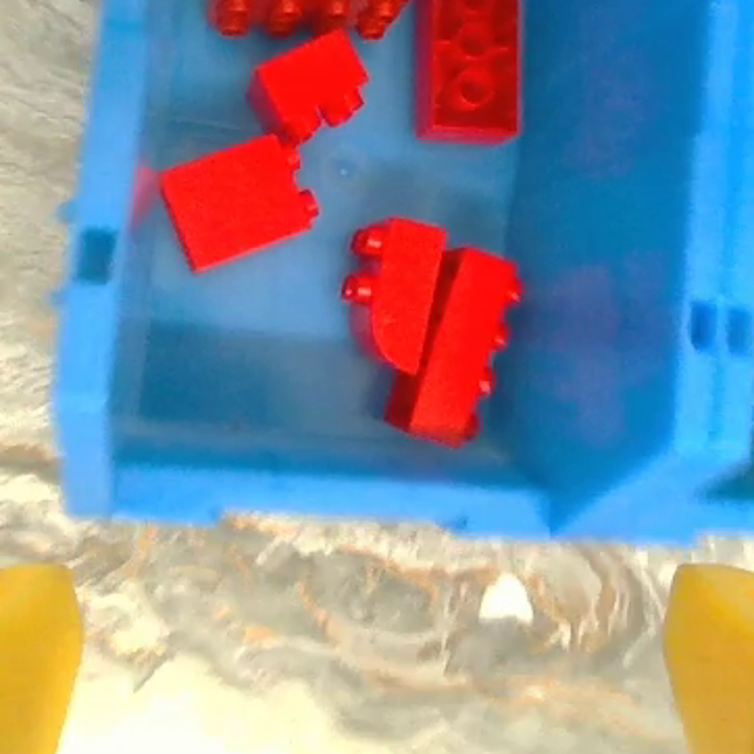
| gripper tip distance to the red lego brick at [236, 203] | 17.2 centimetres |
